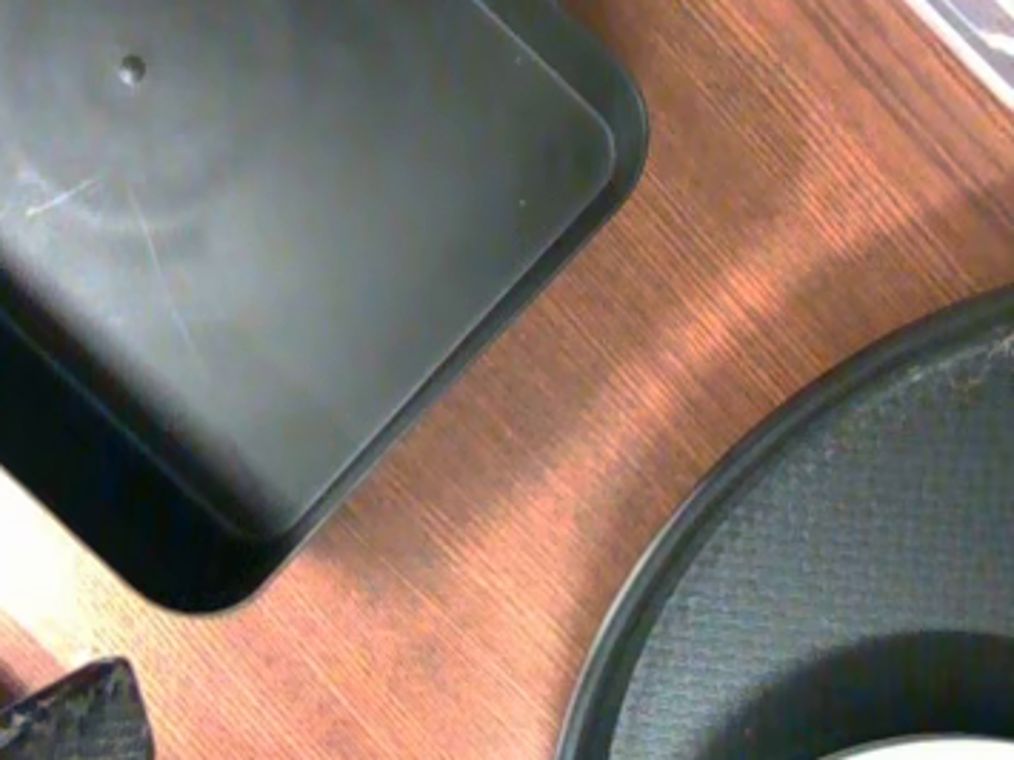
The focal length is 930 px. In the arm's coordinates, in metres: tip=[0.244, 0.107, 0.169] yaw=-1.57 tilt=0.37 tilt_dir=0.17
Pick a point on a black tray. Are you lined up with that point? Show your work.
Black tray: pixel (167, 130)
Where the gripper would land: (643, 439)
Offset right in the picture ≈ -0.141 m
Offset up in the picture ≈ 0.089 m
Picture right, in the arm's axes = (cos(yaw), sin(yaw)) = (cos(-1.57), sin(-1.57)) = (0.001, -1.000)
Picture up, in the arm's axes = (-sin(yaw), cos(yaw)) = (1.000, 0.001)
Move = offset right * picture right + offset up * picture up = -0.141 * (0.001, -1.000) + 0.089 * (1.000, 0.001) = (0.089, 0.141) m
New position = tip + move = (0.244, 0.107) + (0.089, 0.141) = (0.333, 0.248) m
Length of the move = sqrt(0.089^2 + 0.141^2) = 0.167 m
Lined up (within 0.02 m)? 0.167 >= 0.02, so no
